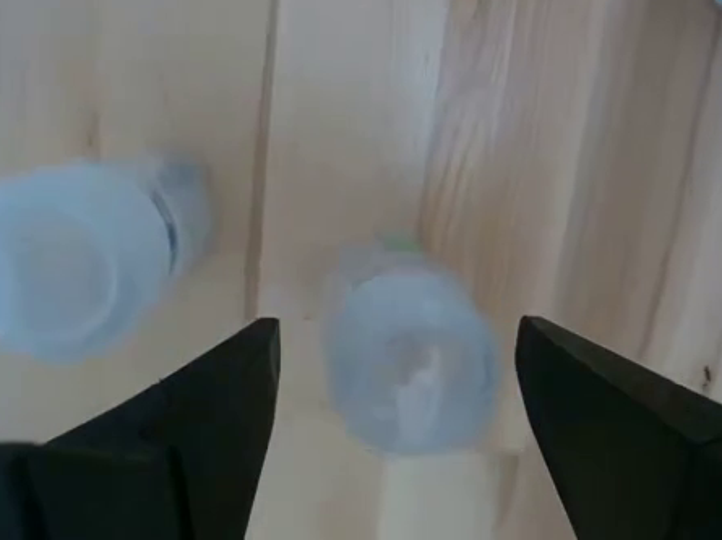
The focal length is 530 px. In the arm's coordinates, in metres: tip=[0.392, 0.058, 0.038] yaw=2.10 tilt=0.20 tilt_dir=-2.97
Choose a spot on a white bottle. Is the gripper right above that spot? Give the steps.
White bottle: at (73, 240)
Where the gripper would land: (399, 344)
Error right in the picture ≈ -0.055 m
Error up in the picture ≈ 0.025 m
Picture right, in the arm's axes = (cos(yaw), sin(yaw)) = (cos(2.10), sin(2.10)) = (-0.505, 0.863)
Picture up, in the arm's axes = (-sin(yaw), cos(yaw)) = (-0.863, -0.505)
Move = error right · picture right + error up · picture up = -0.055 · (-0.505, 0.863) + 0.025 · (-0.863, -0.505) = (0.006, -0.060) m
New position = tip + move = (0.392, 0.058) + (0.006, -0.060) = (0.398, -0.002) m
Length of the move = √(0.006² + (-0.060)²) = 0.060 m
Lined up (within 0.02 m)? 0.060 ≥ 0.02, so no
